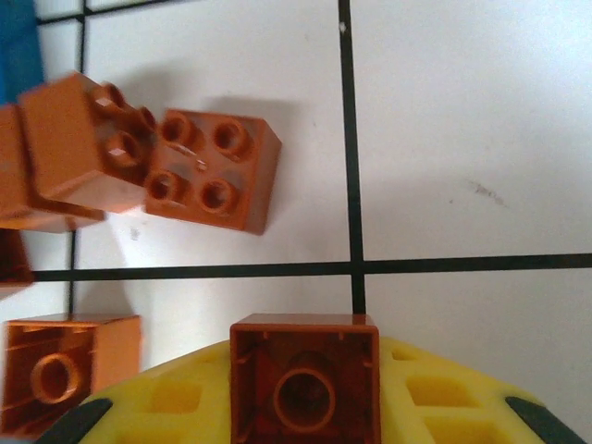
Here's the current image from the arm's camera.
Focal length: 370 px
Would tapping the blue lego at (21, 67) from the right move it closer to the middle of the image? No
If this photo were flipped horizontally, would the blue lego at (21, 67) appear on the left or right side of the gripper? Right
